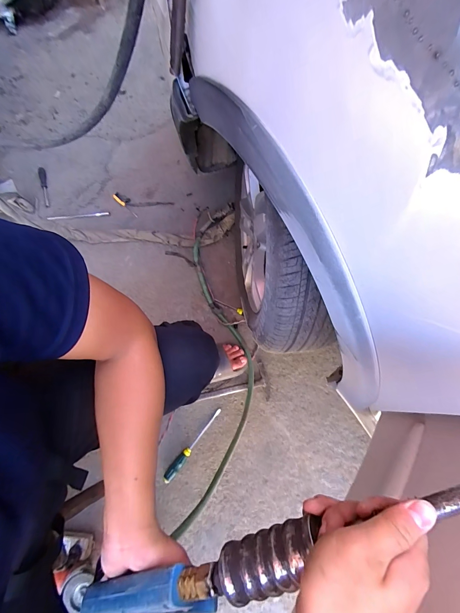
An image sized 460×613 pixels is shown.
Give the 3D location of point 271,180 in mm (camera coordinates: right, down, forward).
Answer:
(52, -160, 358)

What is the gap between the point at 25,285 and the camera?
21.1 centimetres

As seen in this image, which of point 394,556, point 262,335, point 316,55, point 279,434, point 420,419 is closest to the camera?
point 394,556

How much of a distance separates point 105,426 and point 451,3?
0.490 m

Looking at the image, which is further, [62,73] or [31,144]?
[62,73]

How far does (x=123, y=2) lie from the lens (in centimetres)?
137.9

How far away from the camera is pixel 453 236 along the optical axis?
236 mm

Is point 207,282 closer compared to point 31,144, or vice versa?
point 31,144

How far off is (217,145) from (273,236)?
1.546 ft

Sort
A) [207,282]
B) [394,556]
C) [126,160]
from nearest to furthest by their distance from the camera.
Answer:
[394,556], [207,282], [126,160]

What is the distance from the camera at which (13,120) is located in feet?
3.896

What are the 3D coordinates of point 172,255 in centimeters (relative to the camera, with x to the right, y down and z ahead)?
(-20.8, -18.6, 103.1)

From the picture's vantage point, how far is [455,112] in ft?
0.666

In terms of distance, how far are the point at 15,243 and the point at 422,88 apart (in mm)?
329

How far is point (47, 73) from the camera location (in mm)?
1233

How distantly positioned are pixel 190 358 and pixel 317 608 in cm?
29.7

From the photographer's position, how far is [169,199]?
108.3 centimetres

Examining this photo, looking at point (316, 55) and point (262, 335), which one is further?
point (262, 335)

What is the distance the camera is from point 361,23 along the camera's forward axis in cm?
23.4

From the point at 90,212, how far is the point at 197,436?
0.884m

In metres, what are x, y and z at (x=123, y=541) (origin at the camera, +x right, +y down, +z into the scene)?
(-0.126, 0.277, 0.334)

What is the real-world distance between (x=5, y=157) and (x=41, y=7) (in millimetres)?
775

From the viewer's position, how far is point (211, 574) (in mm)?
275
